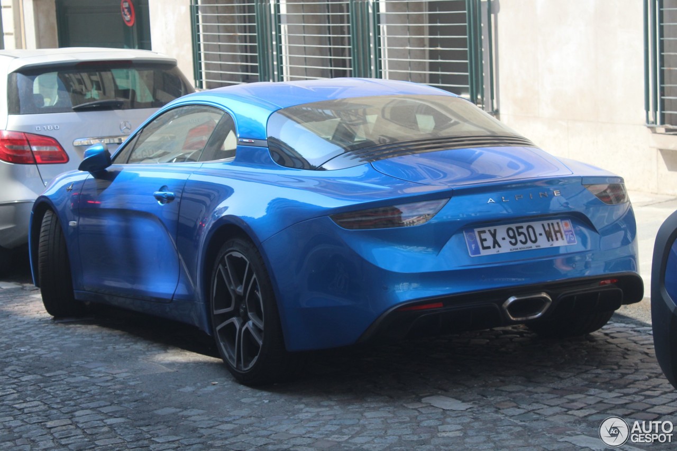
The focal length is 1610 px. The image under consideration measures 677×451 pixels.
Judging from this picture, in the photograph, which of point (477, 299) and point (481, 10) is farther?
point (481, 10)

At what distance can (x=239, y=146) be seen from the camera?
783 cm

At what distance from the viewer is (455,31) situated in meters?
19.5

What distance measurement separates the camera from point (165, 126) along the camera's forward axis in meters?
8.98

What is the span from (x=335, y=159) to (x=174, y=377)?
142 cm

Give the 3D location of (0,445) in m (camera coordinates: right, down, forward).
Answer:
(-1.34, 0.87, 6.40)

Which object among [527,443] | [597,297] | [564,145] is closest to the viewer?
[527,443]

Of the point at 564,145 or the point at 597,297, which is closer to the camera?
the point at 597,297

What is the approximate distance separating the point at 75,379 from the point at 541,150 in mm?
2519

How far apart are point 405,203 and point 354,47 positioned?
45.6ft

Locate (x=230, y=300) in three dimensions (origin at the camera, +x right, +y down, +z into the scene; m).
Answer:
(-0.52, 0.36, 7.67)

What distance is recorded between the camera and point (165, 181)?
328 inches

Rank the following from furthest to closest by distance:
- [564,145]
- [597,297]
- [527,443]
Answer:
1. [564,145]
2. [597,297]
3. [527,443]

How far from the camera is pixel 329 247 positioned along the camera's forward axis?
670cm

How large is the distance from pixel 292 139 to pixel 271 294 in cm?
85

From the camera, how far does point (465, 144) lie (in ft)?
24.8

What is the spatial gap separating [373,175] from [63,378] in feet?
6.56

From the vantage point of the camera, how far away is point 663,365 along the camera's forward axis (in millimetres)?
5886

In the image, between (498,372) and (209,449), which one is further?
(498,372)

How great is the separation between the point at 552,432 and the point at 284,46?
679 inches

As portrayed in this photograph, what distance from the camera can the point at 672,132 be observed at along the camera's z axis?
1480 centimetres

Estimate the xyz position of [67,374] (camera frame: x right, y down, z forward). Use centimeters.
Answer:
(-134, 74, 798)

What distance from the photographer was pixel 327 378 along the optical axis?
7546 millimetres
